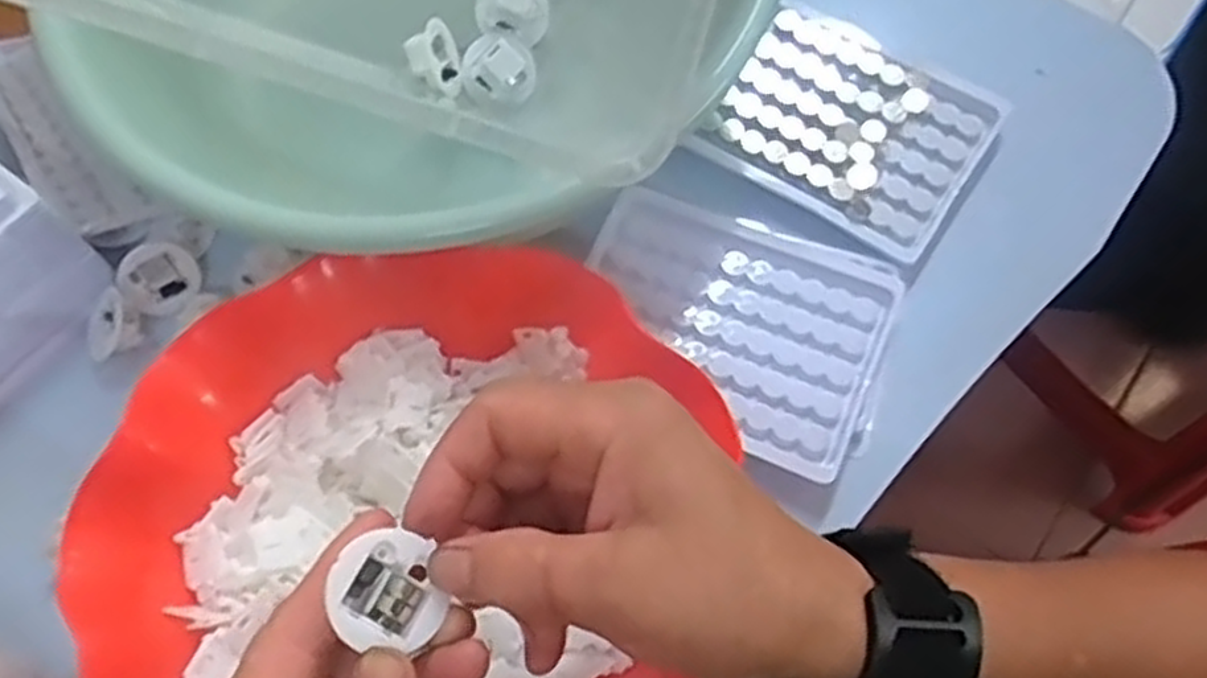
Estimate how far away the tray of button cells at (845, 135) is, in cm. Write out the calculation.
Endpoints: (742, 67), (962, 189)
True size ≈ 11.4 cm
Size in the image = √((962 − 742)² + (189 − 67)²) = 252 px
Focal length ≈ 970 px
Depth = focal length × true size ÷ size in the image = 970 × 11.4 ÷ 252 = 43.9 cm
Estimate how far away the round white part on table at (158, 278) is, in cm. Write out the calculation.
Endpoints: (115, 279), (202, 279)
True size ≈ 3.8 cm
Size in the image = 202 − 115 = 87 px
Depth = focal length × true size ÷ size in the image = 970 × 3.8 ÷ 87 = 42.4 cm
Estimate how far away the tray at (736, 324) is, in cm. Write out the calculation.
Endpoints: (586, 261), (883, 352)
True size ≈ 13.1 cm
Size in the image = √((883 − 586)² + (352 − 261)²) = 311 px
Depth = focal length × true size ÷ size in the image = 970 × 13.1 ÷ 311 = 40.9 cm
